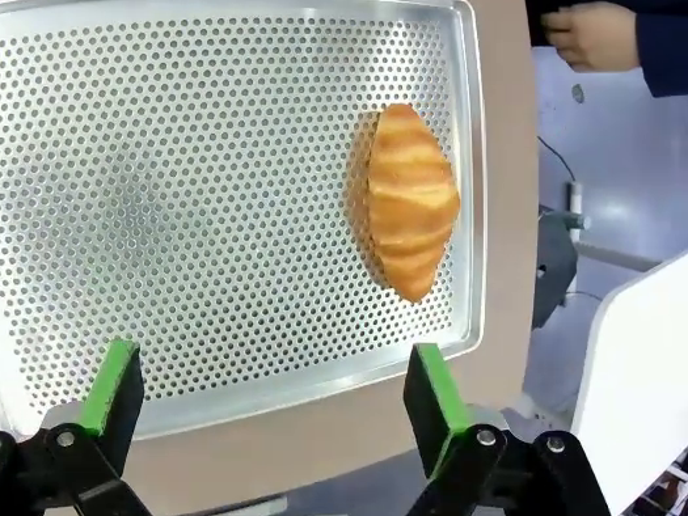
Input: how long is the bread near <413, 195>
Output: 14.0 cm.
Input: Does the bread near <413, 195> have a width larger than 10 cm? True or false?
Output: False.
